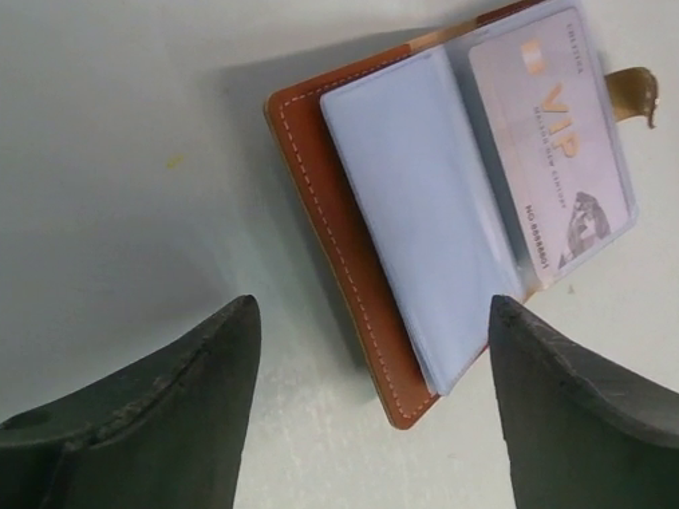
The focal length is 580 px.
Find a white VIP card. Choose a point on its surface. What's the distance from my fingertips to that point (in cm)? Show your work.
Where the fingertips would meet: at (373, 309), depth ~ 14.9 cm
White VIP card: at (540, 78), depth ~ 20.4 cm
Ahead = object depth - fingertip depth = 20.4 - 14.9 = 5.5 cm
Right of the fingertips ~ 5.9 cm
Down from the fingertips ~ -7.5 cm
Distance = sqrt(ahead**2 + right**2 + down**2) = sqrt(5.5**2 + 5.9**2 + (-7.5)**2) = 11.0 cm
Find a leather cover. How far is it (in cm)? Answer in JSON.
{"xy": [295, 118], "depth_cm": 14.9}
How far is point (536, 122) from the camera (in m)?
0.203
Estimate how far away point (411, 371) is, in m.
0.174
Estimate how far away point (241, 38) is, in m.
0.159
